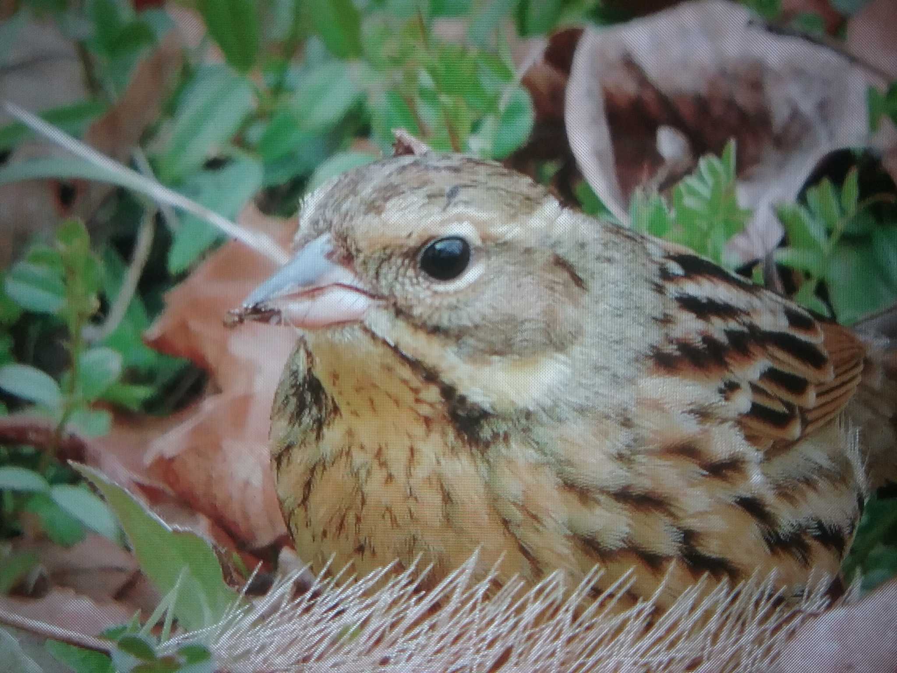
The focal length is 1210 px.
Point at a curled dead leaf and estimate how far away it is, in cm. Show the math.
Location: (233, 399)
Opposite edges: (225, 529), (247, 208)
Span in the image = √((247 − 225)² + (529 − 208)²) = 322 px
Actual span ≈ 2.9 cm
Distance from the camera = focal length × actual span ÷ span in the image = 1210 × 2.9 ÷ 322 = 10.9 cm
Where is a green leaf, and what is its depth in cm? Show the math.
Location: (171, 558)
Opposite edges: (81, 465), (222, 614)
Span in the image = √((222 − 81)² + (614 − 465)²) = 205 px
Actual span ≈ 1.8 cm
Distance from the camera = focal length × actual span ÷ span in the image = 1210 × 1.8 ÷ 205 = 10.6 cm
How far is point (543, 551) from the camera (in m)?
0.102
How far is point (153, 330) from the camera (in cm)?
10.8
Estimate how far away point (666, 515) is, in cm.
10.3
